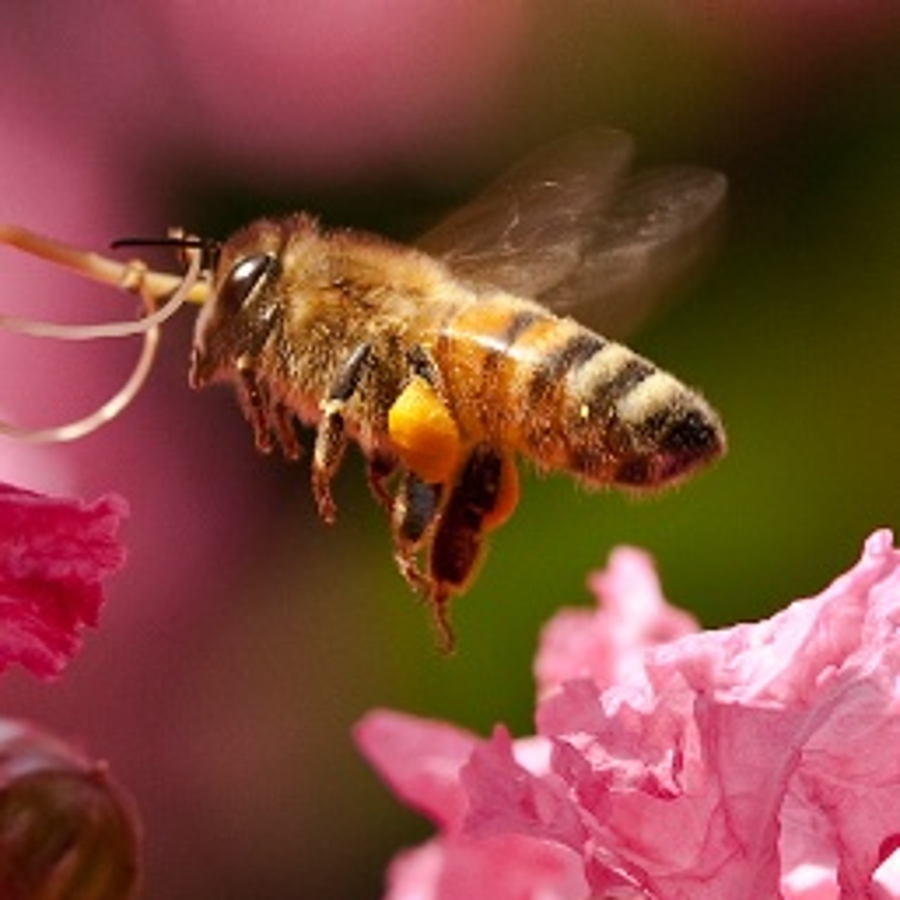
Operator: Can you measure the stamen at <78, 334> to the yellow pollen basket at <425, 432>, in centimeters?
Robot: 0.9 centimeters
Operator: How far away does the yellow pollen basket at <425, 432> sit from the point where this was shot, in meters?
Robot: 0.134 meters
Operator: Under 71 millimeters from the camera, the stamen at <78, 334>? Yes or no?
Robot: No
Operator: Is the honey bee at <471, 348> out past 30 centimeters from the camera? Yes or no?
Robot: No
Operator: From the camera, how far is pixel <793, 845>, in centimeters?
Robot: 12.5 centimeters
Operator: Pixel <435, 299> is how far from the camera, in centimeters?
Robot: 13.7 centimeters
